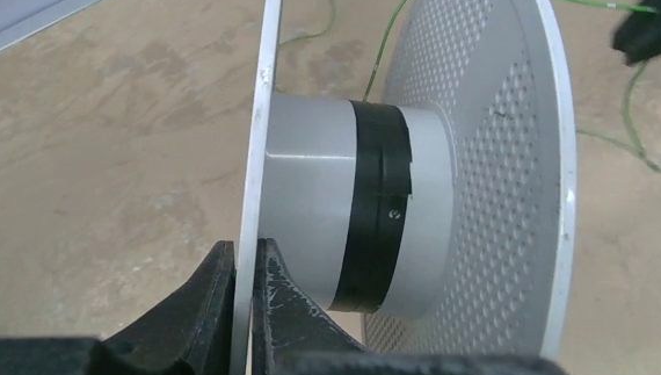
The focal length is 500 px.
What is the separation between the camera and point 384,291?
16.7cm

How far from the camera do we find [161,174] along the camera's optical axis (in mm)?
432

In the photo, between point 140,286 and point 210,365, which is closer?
point 210,365

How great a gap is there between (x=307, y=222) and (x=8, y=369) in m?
0.124

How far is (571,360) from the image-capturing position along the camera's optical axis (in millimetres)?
407

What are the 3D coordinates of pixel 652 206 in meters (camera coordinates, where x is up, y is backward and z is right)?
(-0.015, -0.444, 0.265)

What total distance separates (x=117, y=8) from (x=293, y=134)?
1.357 feet

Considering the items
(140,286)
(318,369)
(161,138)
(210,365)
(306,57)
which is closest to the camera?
(318,369)

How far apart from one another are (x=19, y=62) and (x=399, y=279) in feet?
1.535

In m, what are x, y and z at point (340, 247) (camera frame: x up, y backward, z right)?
(-0.019, -0.158, 0.002)

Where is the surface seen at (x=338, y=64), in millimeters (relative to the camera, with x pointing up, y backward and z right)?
(116, -469, 6)

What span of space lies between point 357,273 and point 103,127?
366 mm

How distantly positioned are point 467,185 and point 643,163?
0.379m

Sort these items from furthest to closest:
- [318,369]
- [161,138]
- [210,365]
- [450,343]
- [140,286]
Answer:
[161,138] → [140,286] → [450,343] → [210,365] → [318,369]

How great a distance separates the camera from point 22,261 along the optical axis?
40.5cm

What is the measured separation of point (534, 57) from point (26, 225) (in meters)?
0.436

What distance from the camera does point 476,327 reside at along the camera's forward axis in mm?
137

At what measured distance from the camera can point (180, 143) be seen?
1.446 feet

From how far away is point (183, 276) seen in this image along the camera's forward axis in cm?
40.9

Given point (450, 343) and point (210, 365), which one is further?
point (450, 343)

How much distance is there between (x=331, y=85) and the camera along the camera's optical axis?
46.3 centimetres

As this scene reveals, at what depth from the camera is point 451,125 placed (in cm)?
16.3

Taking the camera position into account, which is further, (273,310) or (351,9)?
(351,9)
